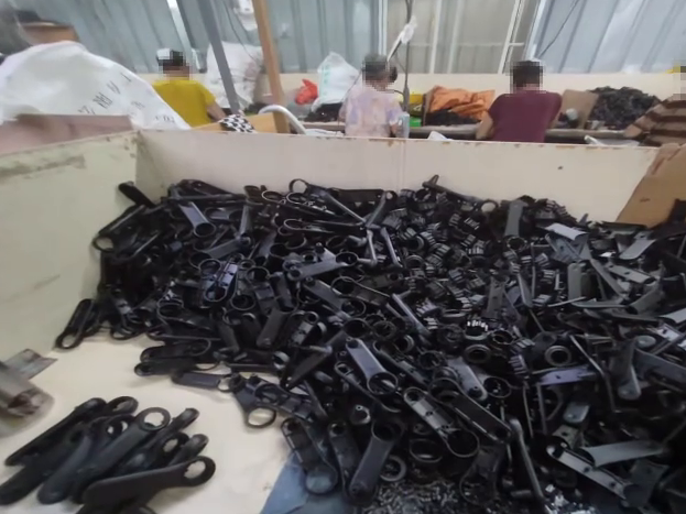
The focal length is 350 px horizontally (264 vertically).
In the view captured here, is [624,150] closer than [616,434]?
No

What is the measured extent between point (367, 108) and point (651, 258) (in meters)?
2.08

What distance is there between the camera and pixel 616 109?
8.048ft

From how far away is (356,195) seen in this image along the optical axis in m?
0.57

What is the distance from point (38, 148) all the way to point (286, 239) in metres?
0.31

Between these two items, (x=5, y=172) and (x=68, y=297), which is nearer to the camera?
(x=5, y=172)

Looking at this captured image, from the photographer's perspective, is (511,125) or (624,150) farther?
(511,125)

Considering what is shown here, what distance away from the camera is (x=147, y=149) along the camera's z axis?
2.067ft

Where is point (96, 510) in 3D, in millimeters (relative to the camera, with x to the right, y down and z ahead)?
(-206, 280, 262)

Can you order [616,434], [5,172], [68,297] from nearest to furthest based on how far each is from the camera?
[616,434] → [5,172] → [68,297]

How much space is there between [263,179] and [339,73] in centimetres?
259.0

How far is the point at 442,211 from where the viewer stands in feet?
1.72

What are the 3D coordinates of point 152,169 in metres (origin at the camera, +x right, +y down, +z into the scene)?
(-0.308, -0.179, 0.643)

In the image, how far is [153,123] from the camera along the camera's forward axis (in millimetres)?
774

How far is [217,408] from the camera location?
38.0 centimetres

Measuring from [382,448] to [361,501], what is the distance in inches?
2.28

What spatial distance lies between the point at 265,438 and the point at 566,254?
463 mm

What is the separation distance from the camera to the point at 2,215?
44.3 centimetres

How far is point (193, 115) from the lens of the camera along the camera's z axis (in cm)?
242.8

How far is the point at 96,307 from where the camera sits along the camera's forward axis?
54.5 cm

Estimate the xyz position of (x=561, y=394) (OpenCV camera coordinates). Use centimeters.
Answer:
(23.1, 19.2, 32.0)

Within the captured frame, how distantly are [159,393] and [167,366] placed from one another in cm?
4.7

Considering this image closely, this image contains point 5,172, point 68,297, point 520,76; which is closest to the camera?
point 5,172
